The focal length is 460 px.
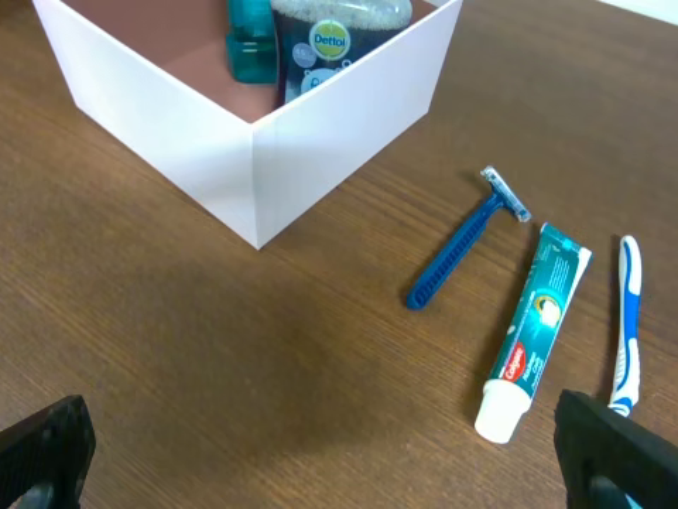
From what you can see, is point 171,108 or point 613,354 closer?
point 171,108

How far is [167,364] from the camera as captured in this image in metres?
0.229

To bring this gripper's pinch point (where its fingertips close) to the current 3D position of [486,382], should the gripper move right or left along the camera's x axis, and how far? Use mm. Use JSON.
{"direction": "right", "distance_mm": 78}

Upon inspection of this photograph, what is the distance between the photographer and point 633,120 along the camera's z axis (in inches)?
15.56

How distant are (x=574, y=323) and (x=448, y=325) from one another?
74 millimetres

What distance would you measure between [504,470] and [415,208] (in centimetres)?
16.2

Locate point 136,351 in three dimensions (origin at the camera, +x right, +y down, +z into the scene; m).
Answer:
(-0.105, 0.050, 0.231)

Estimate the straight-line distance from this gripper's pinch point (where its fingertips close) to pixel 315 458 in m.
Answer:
0.131

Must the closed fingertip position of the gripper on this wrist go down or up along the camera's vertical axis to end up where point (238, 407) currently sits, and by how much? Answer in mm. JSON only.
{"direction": "down", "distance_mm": 40}

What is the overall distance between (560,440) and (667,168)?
0.351 m

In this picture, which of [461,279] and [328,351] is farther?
[461,279]

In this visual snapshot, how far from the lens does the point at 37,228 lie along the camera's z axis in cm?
26.7

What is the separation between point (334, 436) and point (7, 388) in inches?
6.31

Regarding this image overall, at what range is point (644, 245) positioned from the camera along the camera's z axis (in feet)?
1.024

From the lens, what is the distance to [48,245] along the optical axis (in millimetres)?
262

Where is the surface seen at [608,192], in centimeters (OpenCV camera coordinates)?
(19.3, -4.4, 33.8)

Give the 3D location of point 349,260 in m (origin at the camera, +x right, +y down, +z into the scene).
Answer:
(0.006, 0.004, 0.279)

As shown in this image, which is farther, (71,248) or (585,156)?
(585,156)

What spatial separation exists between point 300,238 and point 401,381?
105 mm

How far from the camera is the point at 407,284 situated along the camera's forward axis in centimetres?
27.3

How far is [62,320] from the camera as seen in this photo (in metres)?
0.236

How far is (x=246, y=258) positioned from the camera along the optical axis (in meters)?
0.272

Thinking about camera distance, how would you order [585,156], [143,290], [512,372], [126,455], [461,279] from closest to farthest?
[126,455]
[512,372]
[143,290]
[461,279]
[585,156]

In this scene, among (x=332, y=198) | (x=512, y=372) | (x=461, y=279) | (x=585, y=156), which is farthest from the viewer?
(x=585, y=156)

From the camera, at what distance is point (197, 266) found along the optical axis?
0.867ft

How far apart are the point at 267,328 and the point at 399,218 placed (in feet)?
0.377

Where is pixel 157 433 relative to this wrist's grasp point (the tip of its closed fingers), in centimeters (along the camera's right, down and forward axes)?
(-7.9, 4.9, 11.5)
